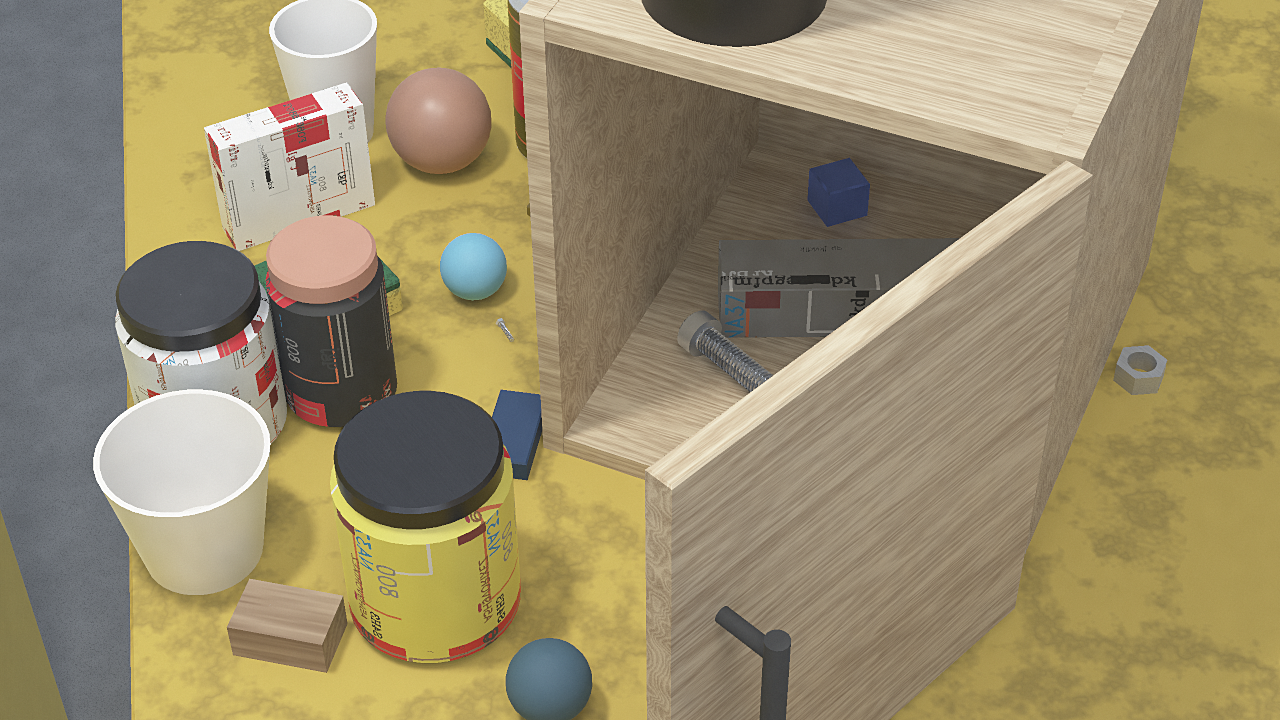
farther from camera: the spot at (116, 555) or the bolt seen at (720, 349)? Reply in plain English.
Of the spot at (116, 555) and the bolt seen at (720, 349), the more distant from the viewpoint is the spot at (116, 555).
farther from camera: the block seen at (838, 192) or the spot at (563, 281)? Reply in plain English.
Of the block seen at (838, 192) and the spot at (563, 281), the more distant from the viewpoint is the block seen at (838, 192).
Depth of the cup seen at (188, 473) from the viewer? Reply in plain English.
The image puts the cup seen at (188, 473) at a depth of 1.16m.
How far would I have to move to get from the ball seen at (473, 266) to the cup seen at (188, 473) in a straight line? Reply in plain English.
The distance separating the ball seen at (473, 266) and the cup seen at (188, 473) is roughly 0.21m.
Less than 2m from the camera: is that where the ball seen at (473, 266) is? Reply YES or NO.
YES.
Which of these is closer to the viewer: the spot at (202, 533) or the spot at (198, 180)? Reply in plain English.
In the depth comparison of the spot at (202, 533) and the spot at (198, 180), the closer one is the spot at (202, 533).
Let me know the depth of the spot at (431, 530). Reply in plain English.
The distance from the camera to the spot at (431, 530) is 1.03m.
